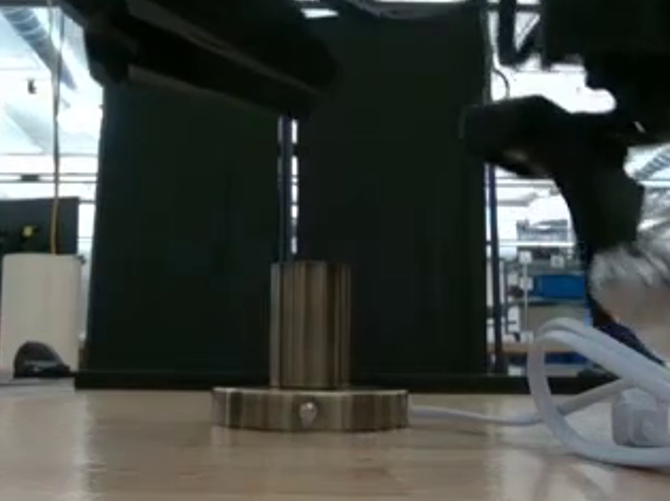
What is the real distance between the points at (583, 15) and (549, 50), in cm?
1.5
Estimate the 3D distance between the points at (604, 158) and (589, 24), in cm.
8.3
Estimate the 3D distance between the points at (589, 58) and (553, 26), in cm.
2.3
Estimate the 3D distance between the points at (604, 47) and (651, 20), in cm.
1.5
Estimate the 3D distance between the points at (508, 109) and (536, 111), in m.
0.013
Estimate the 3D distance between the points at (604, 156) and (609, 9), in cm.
8.7
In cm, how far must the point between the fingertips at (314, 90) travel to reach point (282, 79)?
2.2
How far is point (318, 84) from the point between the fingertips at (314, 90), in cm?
2.3
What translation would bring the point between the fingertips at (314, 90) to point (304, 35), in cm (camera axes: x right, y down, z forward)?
-0.5, -1.2, -2.8
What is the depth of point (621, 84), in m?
0.273
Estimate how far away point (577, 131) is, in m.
0.289
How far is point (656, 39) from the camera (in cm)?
21.5
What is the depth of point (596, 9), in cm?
22.6
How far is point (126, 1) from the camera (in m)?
0.226
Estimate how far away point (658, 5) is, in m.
0.213
